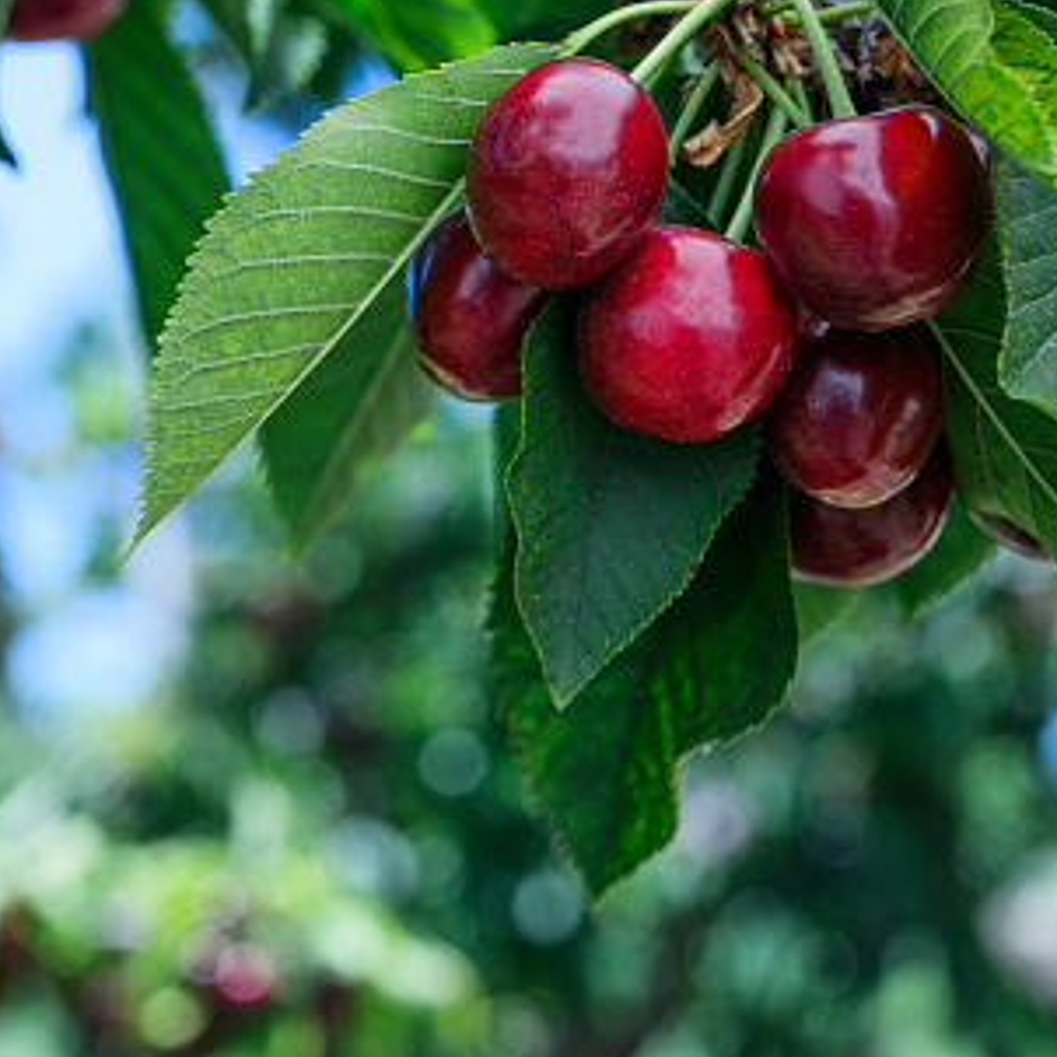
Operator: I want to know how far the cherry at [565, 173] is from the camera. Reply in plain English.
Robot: 0.231m.
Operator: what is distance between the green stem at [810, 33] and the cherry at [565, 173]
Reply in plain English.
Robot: Straight line: 0.038m.
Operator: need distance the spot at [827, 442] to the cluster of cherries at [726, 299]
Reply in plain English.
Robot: That's roughly 0.021m.
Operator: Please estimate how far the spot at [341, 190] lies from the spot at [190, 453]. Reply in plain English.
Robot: About 0.036m.
